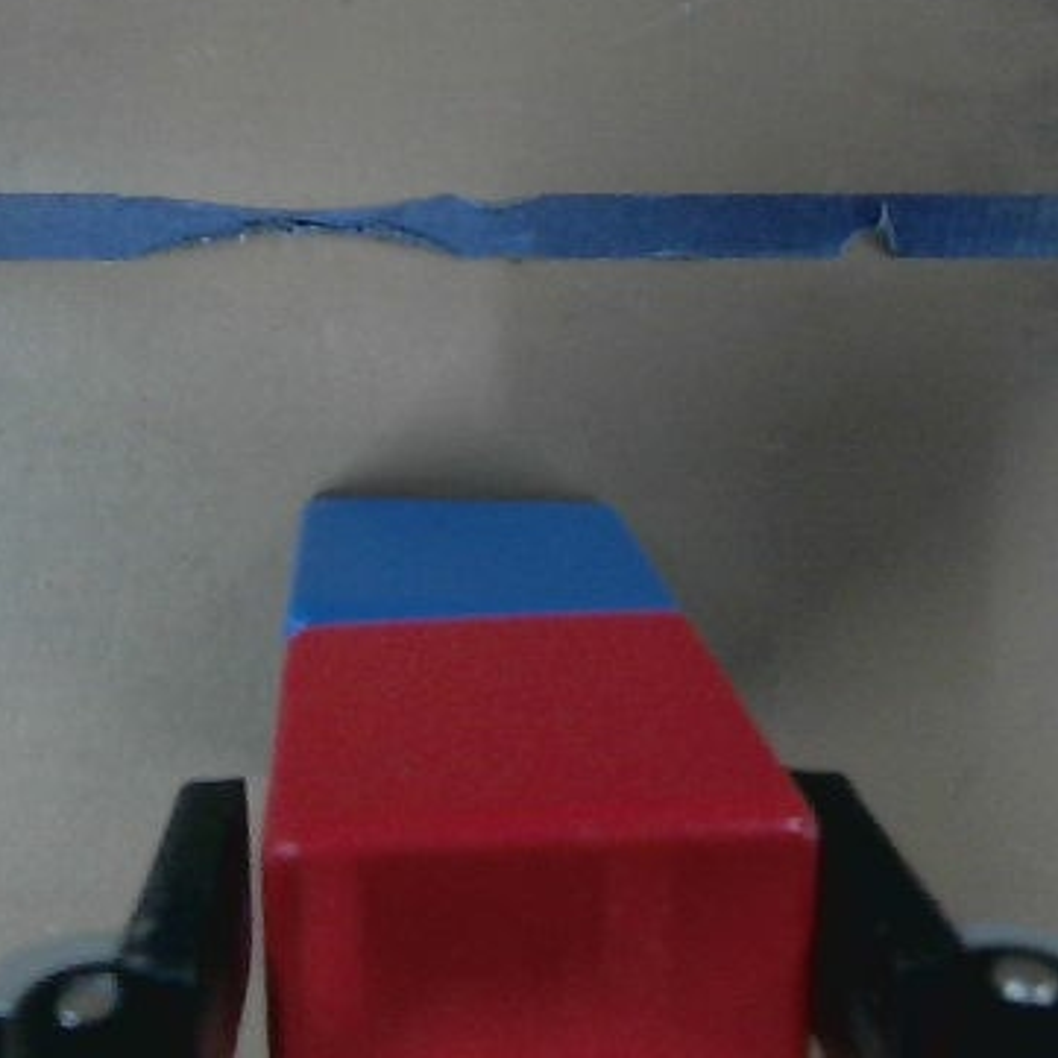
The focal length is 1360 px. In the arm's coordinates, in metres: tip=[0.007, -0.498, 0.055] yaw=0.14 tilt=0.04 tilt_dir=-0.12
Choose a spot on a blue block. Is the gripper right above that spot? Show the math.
Blue block: at (382, 561)
Spot straight below the gripper: (510, 845)
Offset right in the image ≈ -0.014 m
Offset up in the image ≈ 0.026 m
Image right, in the arm's axes = (cos(yaw), sin(yaw)) = (cos(0.14), sin(0.14)) = (0.990, 0.140)
Image up, in the arm's axes = (-sin(yaw), cos(yaw)) = (-0.140, 0.990)
Move = offset right × image right + offset up × image up = -0.014 × (0.990, 0.140) + 0.026 × (-0.140, 0.990) = (-0.018, 0.024) m
Goal = tip + move = (0.007, -0.498) + (-0.018, 0.024) = (-0.011, -0.474) m
Distance to move = √((-0.018)² + 0.024²) = 0.030 m
Lined up (within 0.02 m)? 0.030 ≥ 0.02, so no
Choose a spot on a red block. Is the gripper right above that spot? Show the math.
Red block: at (537, 845)
Spot straight below the gripper: (510, 845)
Offset right in the image ≈ -0.002 m
Offset up in the image ≈ 0.016 m
Image right, in the arm's axes = (cos(yaw), sin(yaw)) = (cos(0.14), sin(0.14)) = (0.990, 0.140)
Image up, in the arm's axes = (-sin(yaw), cos(yaw)) = (-0.140, 0.990)
Move = offset right × image right + offset up × image up = -0.002 × (0.990, 0.140) + 0.016 × (-0.140, 0.990) = (-0.004, 0.016) m
Goal = tip + move = (0.007, -0.498) + (-0.004, 0.016) = (0.003, -0.482) m
Distance to move = √((-0.004)² + 0.016²) = 0.016 m
Lined up (within 0.02 m)? 0.016 < 0.02, so yes
